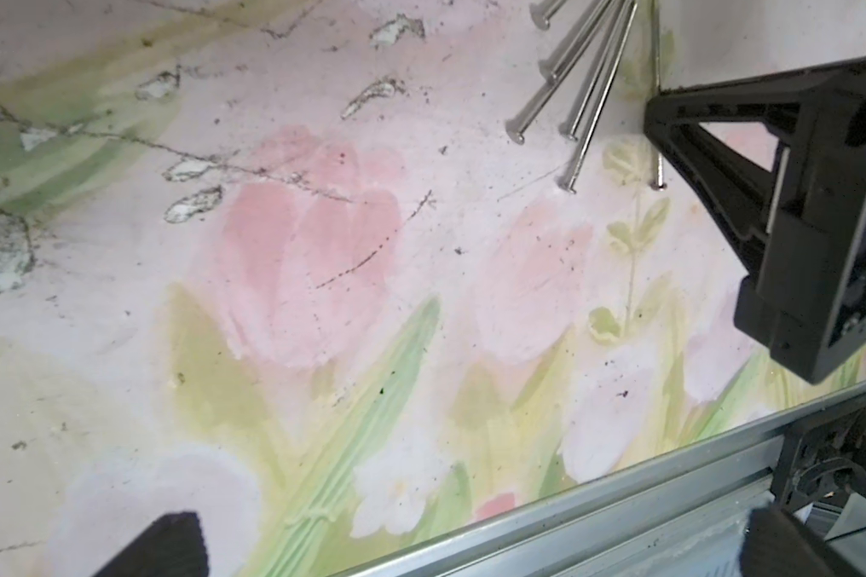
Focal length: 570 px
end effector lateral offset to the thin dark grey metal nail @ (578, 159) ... 0.04 meters to the right.
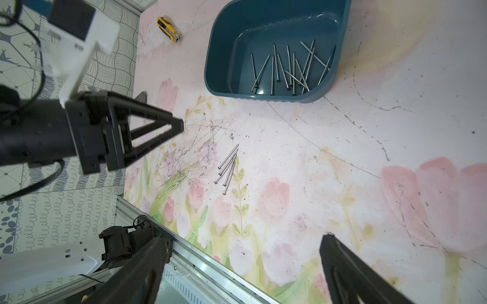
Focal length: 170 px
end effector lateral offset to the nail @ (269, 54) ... 0.05 meters to the right.
